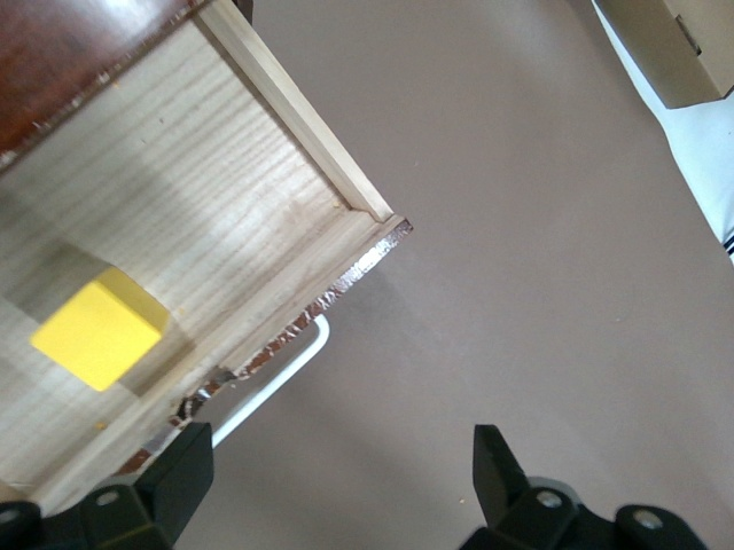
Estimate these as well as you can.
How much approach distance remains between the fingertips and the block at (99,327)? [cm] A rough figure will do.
9 cm
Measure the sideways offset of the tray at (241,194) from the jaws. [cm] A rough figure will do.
left by 8 cm
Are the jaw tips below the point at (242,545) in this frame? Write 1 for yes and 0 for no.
0
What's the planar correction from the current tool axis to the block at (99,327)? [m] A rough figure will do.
left by 0.14 m, up by 0.03 m
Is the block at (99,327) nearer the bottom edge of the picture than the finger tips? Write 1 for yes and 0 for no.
0
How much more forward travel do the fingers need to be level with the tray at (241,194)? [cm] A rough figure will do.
15 cm
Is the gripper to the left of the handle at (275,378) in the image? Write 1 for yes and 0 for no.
0
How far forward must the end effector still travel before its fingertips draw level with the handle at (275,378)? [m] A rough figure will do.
0.14 m
